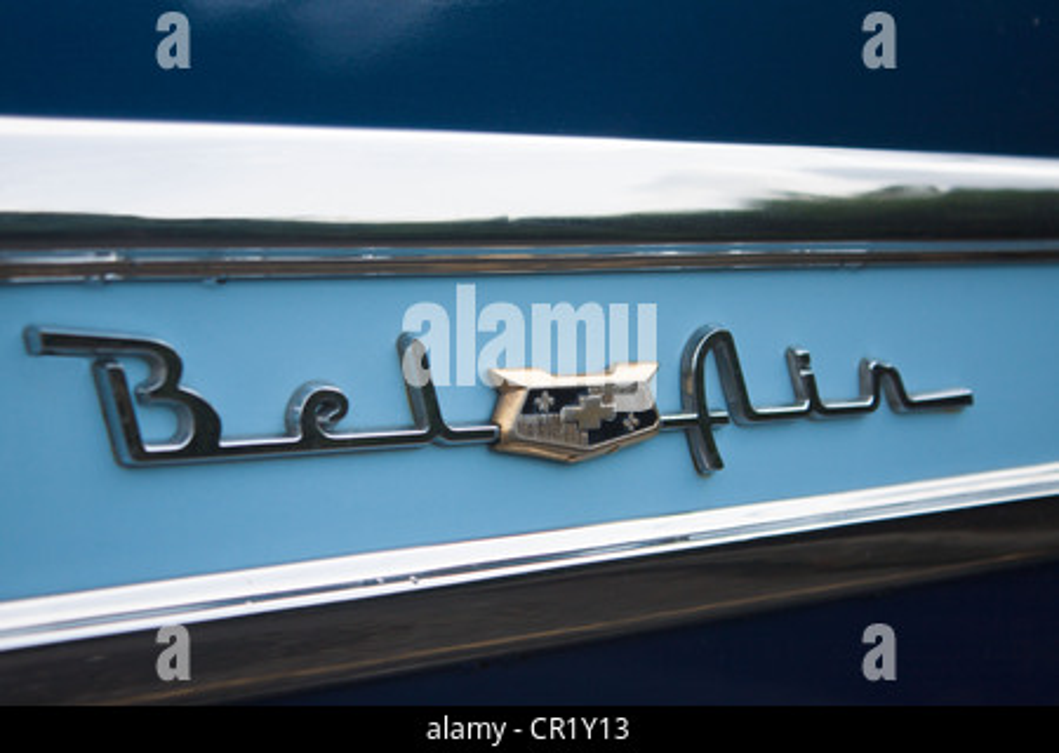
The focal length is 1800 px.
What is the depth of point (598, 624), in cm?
71.5
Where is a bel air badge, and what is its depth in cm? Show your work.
Pixel: (514, 420)
Edge pixels: (27, 349), (966, 405)
Size in pixels = √((966 − 27)² + (405 − 349)²) = 941 px
Real size ≈ 36.0 cm
Depth = focal length × real size / size in pixels = 1800 × 36.0 / 941 = 68.9 cm
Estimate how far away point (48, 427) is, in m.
0.622
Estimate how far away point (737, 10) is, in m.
0.728
